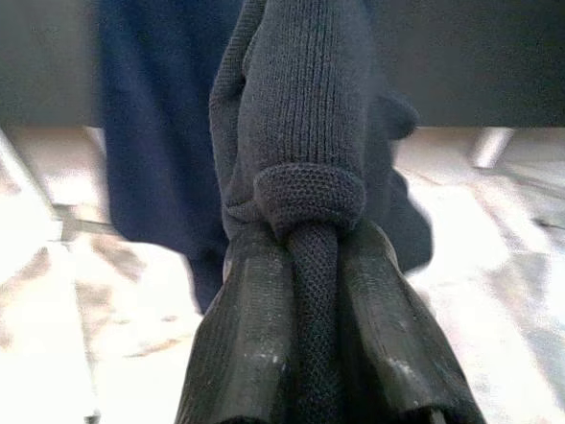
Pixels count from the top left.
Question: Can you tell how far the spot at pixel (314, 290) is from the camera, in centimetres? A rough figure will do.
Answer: 7cm

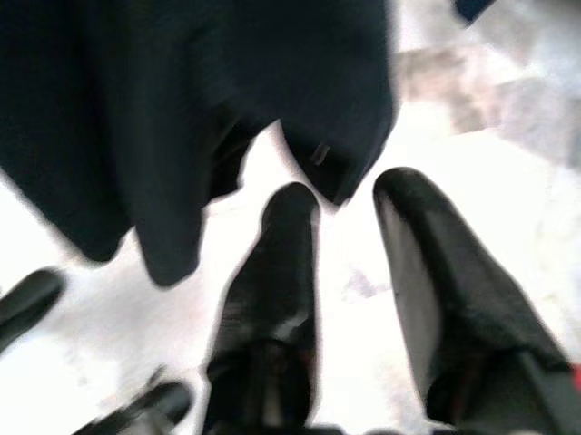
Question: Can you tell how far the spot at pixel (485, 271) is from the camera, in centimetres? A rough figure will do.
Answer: 6cm

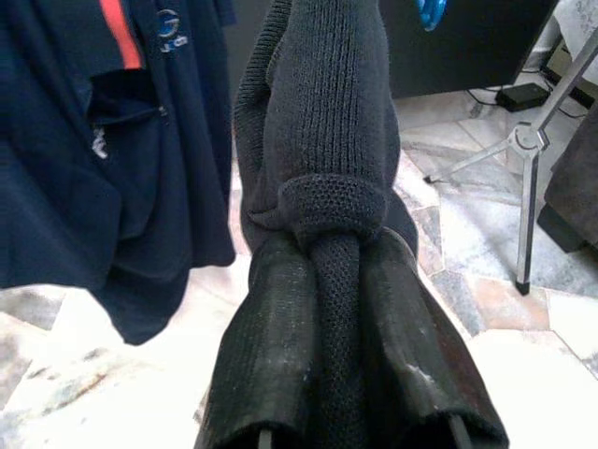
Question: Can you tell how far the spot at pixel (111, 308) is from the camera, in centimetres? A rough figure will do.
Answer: 52cm

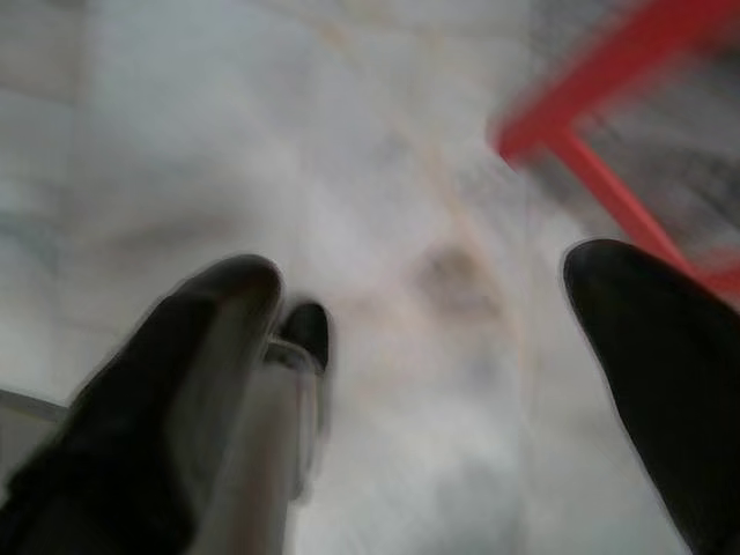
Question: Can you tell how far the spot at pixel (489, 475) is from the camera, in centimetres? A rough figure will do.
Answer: 64cm

